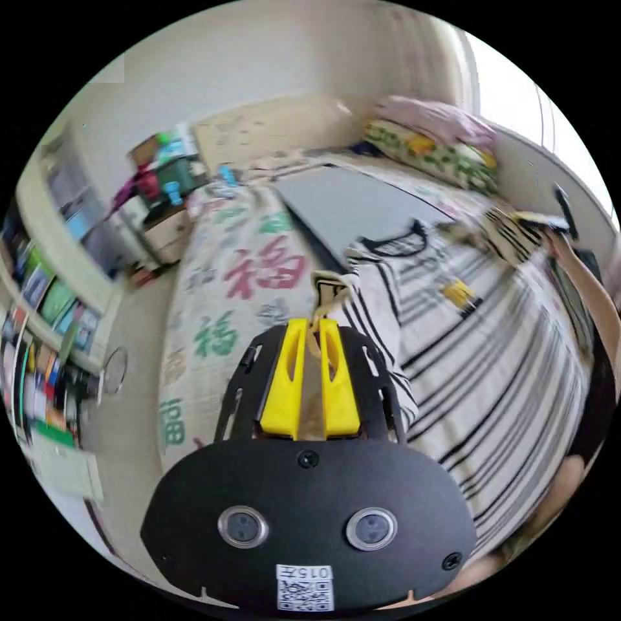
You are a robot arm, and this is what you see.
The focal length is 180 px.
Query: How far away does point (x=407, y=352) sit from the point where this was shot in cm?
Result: 29.5
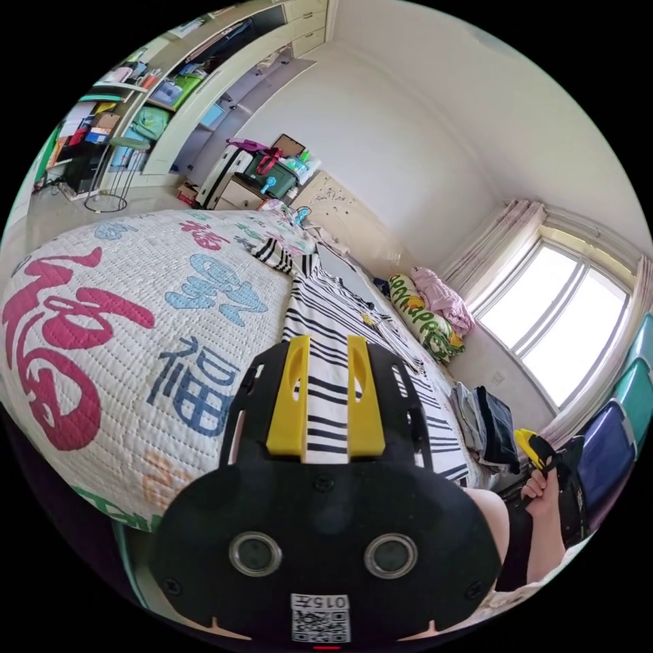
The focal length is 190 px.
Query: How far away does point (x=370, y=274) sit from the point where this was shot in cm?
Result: 271.4
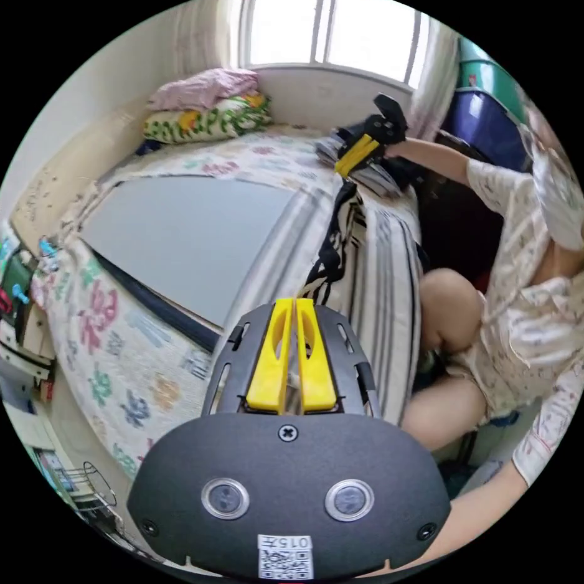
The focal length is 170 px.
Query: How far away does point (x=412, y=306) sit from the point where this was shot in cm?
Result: 40.4
